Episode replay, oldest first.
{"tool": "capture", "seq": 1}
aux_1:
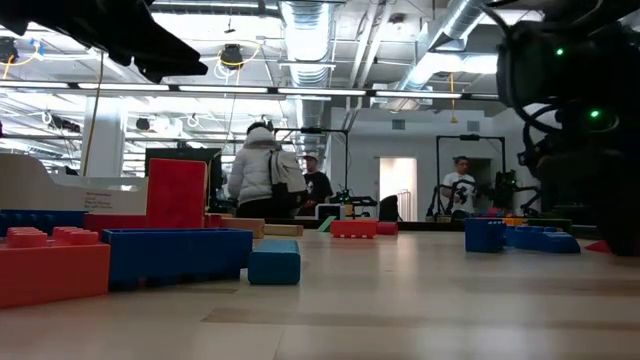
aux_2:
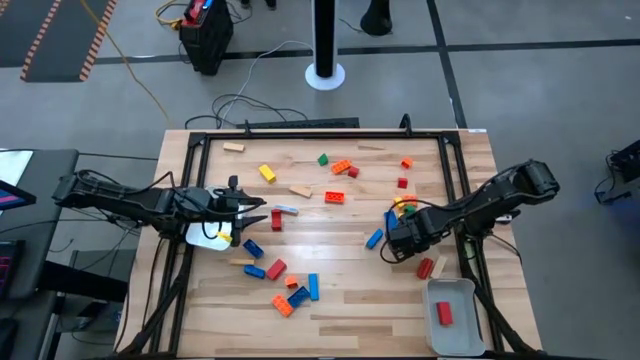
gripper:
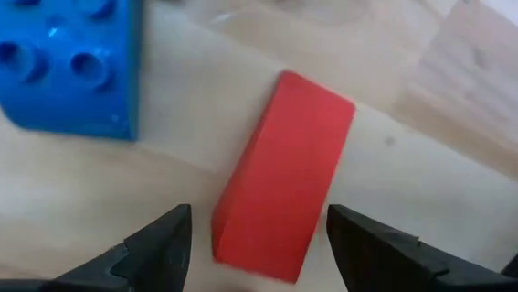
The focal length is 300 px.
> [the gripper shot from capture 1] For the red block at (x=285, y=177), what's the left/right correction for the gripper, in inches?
right 0.2
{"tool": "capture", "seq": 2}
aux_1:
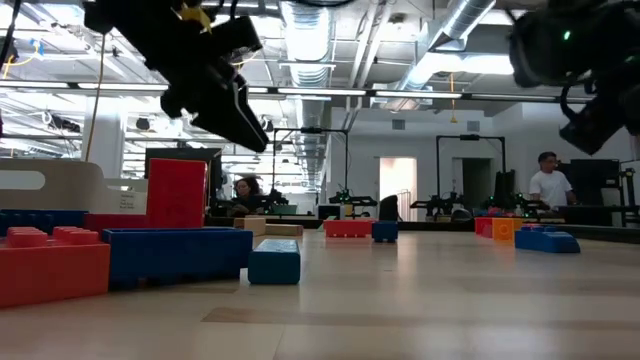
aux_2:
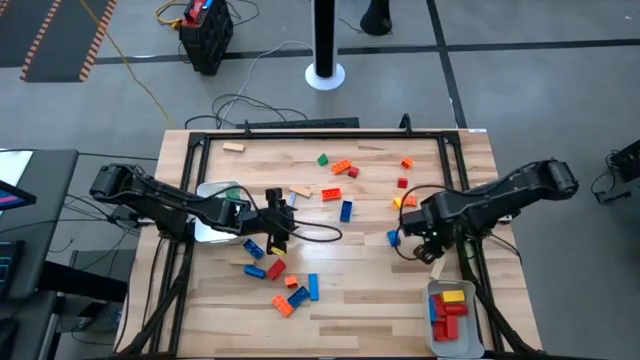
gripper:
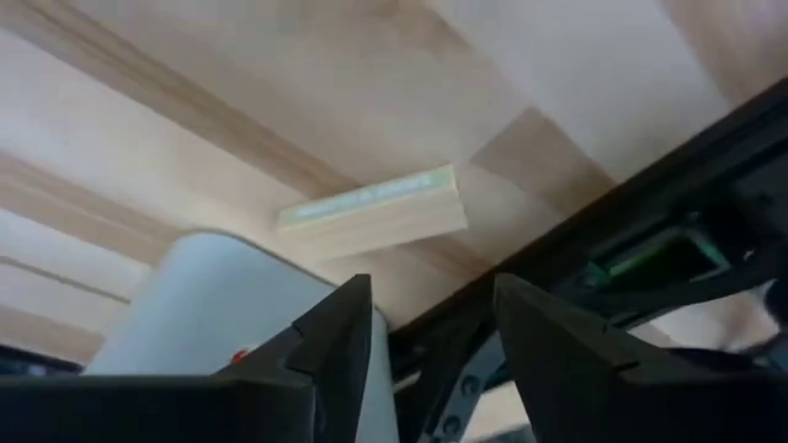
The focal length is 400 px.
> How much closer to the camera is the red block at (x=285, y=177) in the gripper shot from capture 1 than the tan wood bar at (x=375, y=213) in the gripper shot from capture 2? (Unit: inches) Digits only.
2.6
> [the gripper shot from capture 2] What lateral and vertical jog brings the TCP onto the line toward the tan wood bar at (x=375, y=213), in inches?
left 0.8 / up 0.1
